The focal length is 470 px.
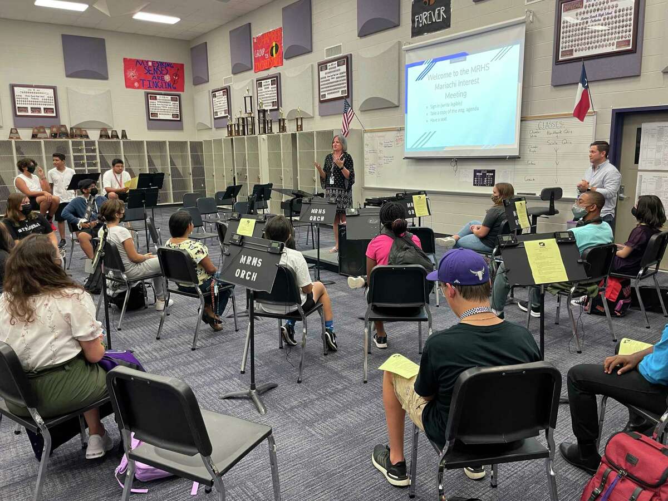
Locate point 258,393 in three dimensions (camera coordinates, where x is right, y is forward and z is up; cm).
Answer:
(-47, 291, -88)

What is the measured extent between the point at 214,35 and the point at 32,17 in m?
4.12

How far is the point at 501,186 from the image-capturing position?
179 inches

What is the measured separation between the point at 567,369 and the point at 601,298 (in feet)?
3.49

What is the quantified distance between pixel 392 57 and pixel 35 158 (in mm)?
8909

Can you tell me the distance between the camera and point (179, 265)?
12.0 feet

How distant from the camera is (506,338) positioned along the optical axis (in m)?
1.61

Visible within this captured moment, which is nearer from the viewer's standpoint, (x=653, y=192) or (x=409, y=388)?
(x=409, y=388)

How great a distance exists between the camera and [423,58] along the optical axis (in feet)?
24.1

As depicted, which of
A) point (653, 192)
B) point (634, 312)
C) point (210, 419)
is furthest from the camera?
point (653, 192)

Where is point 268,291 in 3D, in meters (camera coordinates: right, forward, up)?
(-0.33, 2.36, -0.21)

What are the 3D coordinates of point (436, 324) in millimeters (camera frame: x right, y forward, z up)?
(895, 4094, -643)

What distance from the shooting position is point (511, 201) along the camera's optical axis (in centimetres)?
436

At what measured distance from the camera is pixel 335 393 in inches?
115

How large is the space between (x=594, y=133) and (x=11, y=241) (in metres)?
6.14

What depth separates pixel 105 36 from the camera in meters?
12.0

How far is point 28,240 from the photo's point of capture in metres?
2.00

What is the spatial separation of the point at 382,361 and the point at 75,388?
78.3 inches

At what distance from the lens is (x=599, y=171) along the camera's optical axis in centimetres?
512

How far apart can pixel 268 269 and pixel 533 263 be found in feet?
4.51

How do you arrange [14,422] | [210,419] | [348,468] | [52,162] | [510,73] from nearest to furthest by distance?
[210,419] → [348,468] → [14,422] → [510,73] → [52,162]

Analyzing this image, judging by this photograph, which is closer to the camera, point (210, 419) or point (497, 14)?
point (210, 419)

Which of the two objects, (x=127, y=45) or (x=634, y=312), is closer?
(x=634, y=312)
